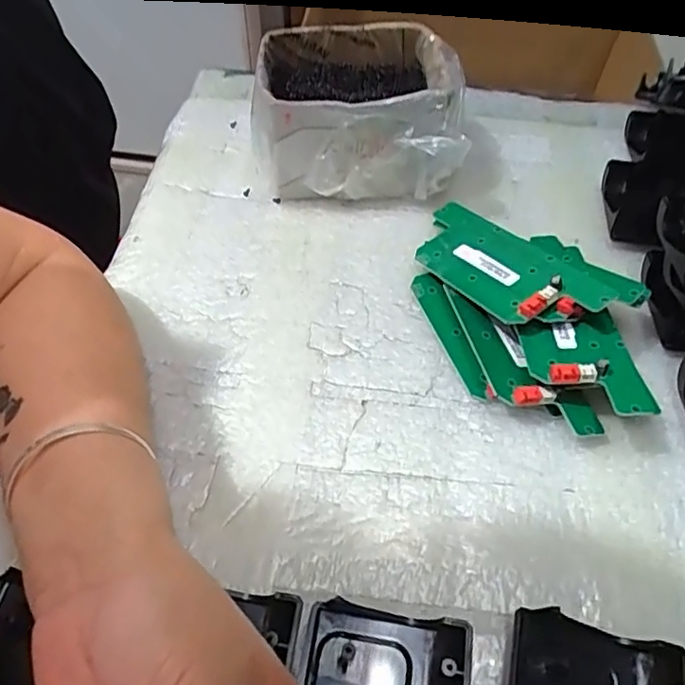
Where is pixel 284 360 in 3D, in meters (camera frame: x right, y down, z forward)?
(-0.034, 0.010, 0.348)

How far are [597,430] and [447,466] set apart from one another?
83 millimetres

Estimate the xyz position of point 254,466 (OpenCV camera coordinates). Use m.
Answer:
(-0.045, 0.064, 0.309)

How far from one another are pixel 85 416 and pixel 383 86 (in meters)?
0.32

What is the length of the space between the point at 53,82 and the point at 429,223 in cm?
43.9

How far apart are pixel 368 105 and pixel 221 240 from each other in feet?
0.42

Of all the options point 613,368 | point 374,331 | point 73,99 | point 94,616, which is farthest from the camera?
point 73,99

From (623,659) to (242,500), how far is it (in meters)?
0.18

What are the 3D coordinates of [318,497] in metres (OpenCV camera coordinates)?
(-0.012, 0.077, 0.302)

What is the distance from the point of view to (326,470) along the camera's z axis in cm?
31.1

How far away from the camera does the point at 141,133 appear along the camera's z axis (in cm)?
64.0

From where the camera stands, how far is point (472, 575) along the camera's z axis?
0.28m

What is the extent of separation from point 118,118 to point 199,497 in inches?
20.35

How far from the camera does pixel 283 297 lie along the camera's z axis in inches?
14.75

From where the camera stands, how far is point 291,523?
0.964ft

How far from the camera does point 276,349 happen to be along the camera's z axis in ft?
1.16

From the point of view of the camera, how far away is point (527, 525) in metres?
0.30

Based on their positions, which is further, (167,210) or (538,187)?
(538,187)

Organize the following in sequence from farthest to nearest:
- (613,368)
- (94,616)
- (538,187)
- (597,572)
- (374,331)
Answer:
(538,187) → (374,331) → (613,368) → (597,572) → (94,616)

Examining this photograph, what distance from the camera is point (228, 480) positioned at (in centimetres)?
30.6

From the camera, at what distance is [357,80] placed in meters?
0.43

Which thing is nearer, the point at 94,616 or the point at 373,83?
the point at 94,616
